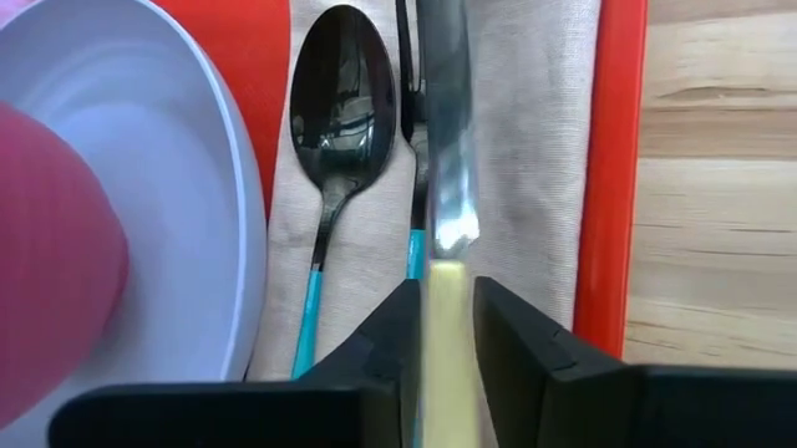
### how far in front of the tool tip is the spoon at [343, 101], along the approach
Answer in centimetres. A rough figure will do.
The approach-axis offset between the TCP and the spoon at [343, 101] is 6 centimetres.

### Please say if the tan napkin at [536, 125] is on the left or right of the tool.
Aligning the TCP with the tan napkin at [536, 125] requires a shift to the right.

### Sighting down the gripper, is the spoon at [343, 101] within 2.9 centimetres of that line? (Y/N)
N

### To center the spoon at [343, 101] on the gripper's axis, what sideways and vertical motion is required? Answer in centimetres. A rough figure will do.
The in-plane displacement from the gripper axis to the spoon at [343, 101] amounts to 3 centimetres to the left and 5 centimetres up.

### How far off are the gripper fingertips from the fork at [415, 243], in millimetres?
The fork at [415, 243] sits 35 millimetres from the gripper's fingertips.

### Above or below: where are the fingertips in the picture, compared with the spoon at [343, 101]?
In the picture, the fingertips are below the spoon at [343, 101].

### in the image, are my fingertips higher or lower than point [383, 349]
In the image, the fingertips appear higher than point [383, 349].

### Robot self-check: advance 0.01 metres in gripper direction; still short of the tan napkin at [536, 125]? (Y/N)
Y

